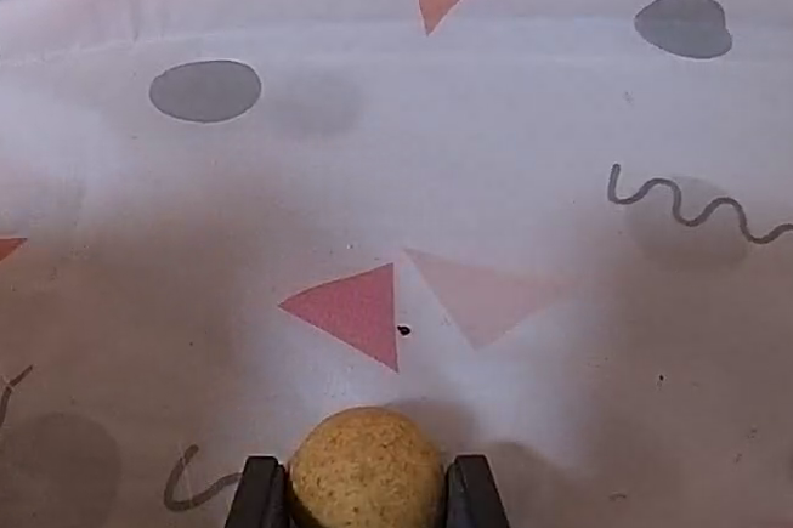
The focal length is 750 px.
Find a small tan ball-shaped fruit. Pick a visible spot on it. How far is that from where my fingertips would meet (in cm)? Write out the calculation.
Where the fingertips would meet: pixel (369, 484), depth ≈ 12.9 cm
Small tan ball-shaped fruit: pixel (363, 475), depth ≈ 11.1 cm
Ahead = object depth − fingertip depth = 11.1 − 12.9 = -1.8 cm
Right of the fingertips ≈ -0.1 cm
Down from the fingertips ≈ -0.7 cm
Straight-line distance = √(ahead² + right² + down²) = √((-1.8)² + (-0.1)² + (-0.7)²) = 1.9 cm
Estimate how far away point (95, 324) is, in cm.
15.7
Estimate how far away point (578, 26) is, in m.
0.205
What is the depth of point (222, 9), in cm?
21.2
